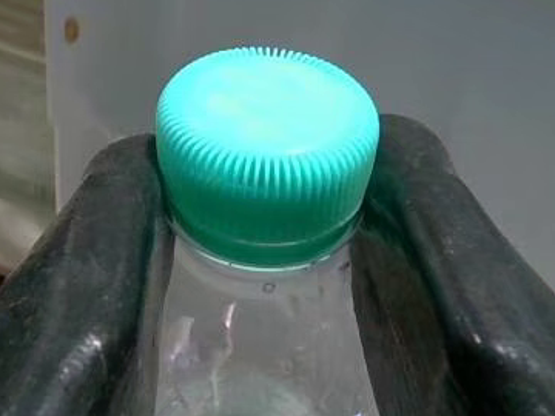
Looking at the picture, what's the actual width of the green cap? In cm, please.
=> 2.7 centimetres.
